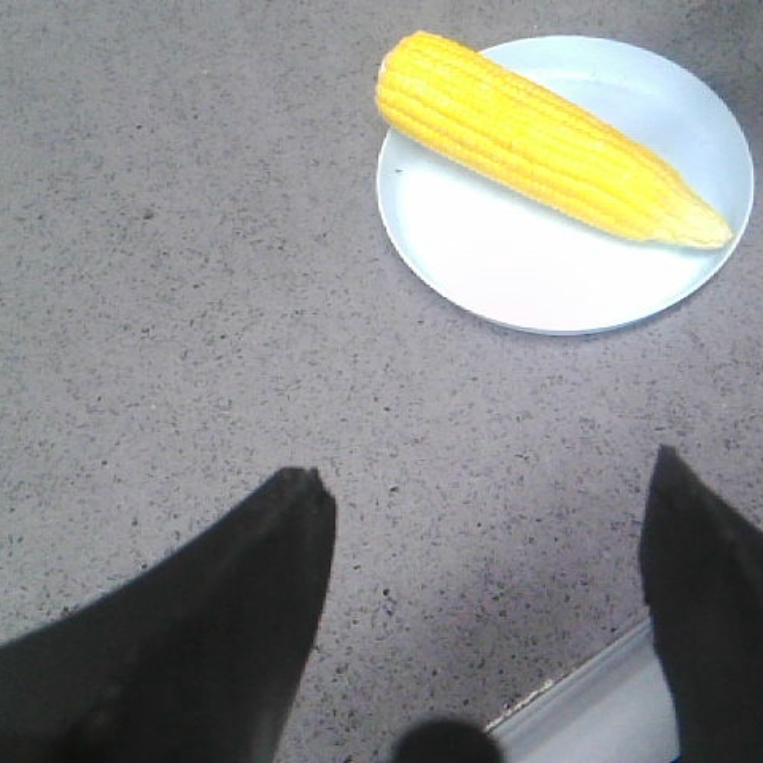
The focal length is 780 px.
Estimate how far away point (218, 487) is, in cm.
33.3
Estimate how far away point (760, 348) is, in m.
0.353
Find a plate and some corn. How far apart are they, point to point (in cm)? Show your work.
Plate: pixel (503, 255), depth ≈ 37.7 cm
Corn: pixel (457, 102), depth ≈ 35.8 cm
Difference across the image ≈ 7.1 cm
Depth difference = 37.7 − 35.8 = 1.9 cm
Distance = √(difference across the image² + depth difference²) = √(7.1² + 1.9²) = 7.3 cm
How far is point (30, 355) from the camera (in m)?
0.368
